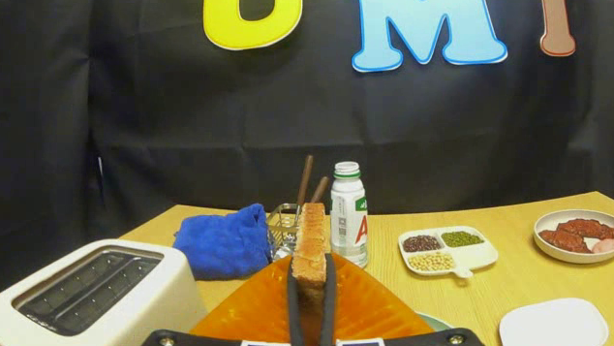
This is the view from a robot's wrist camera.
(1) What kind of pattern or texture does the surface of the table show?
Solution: A light wood grain
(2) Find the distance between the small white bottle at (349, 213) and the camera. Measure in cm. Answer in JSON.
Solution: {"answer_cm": 47.5}
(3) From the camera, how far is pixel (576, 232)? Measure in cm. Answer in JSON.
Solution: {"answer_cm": 42.8}
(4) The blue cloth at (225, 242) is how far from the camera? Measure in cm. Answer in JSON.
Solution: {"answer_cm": 50.8}
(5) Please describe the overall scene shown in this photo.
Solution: A gripper with orange fingers holds a piece of bread above a light wooden table set in front of a black cloth backdrop with large colourful letters. On the table are a cream toaster, a crumpled blue cloth, a small wire basket and a white bottle with a green neck. To the right are a divided white dish of beans or grains, a bowl containing reddish-brown food and a plain white tray.
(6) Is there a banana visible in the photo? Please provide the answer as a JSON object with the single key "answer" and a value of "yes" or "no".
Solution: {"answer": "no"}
